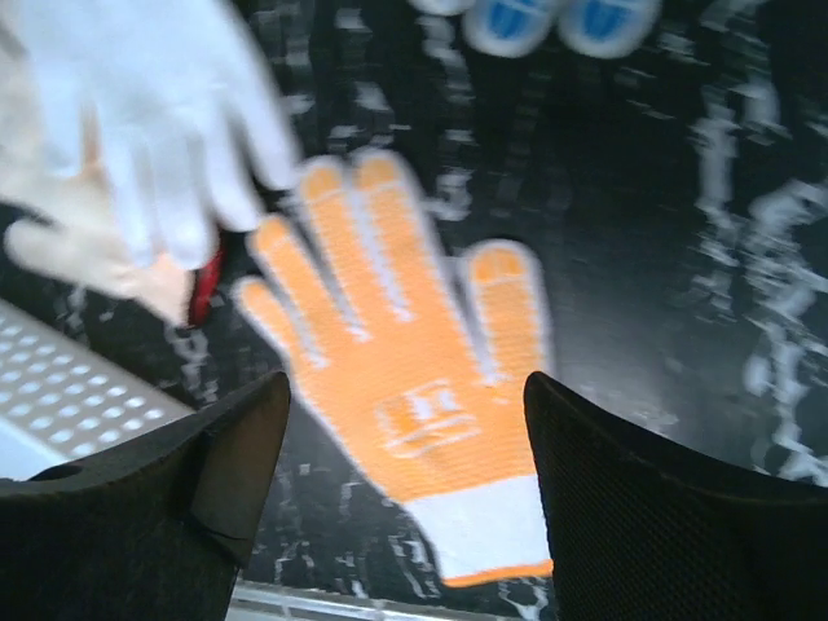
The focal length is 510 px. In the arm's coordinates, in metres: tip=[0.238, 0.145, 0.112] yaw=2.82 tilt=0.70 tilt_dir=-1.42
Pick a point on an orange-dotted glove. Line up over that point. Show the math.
Orange-dotted glove: at (412, 378)
Spot straight below the gripper: (484, 310)
Offset right in the image ≈ -0.036 m
Offset up in the image ≈ -0.038 m
Image right, in the arm's axes = (cos(yaw), sin(yaw)) = (cos(2.82), sin(2.82)) = (-0.949, 0.316)
Image up, in the arm's axes = (-sin(yaw), cos(yaw)) = (-0.316, -0.949)
Move = offset right * image right + offset up * image up = -0.036 * (-0.949, 0.316) + (-0.038) * (-0.316, -0.949) = (0.046, 0.025) m
New position = tip + move = (0.238, 0.145) + (0.046, 0.025) = (0.284, 0.170) m
Length of the move = sqrt(0.046^2 + 0.025^2) = 0.052 m
Lined up before the move (within 0.02 m)? 0.052 >= 0.02, so no
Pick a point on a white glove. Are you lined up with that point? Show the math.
White glove: at (168, 76)
Spot straight below the gripper: (484, 310)
Offset right in the image ≈ -0.170 m
Offset up in the image ≈ 0.110 m
Image right, in the arm's axes = (cos(yaw), sin(yaw)) = (cos(2.82), sin(2.82)) = (-0.949, 0.316)
Image up, in the arm's axes = (-sin(yaw), cos(yaw)) = (-0.316, -0.949)
Move = offset right * image right + offset up * image up = -0.170 * (-0.949, 0.316) + 0.110 * (-0.316, -0.949) = (0.127, -0.158) m
New position = tip + move = (0.238, 0.145) + (0.127, -0.158) = (0.365, -0.013) m
Length of the move = sqrt(0.127^2 + (-0.158)^2) = 0.203 m
Lined up (within 0.02 m)? 0.203 >= 0.02, so no
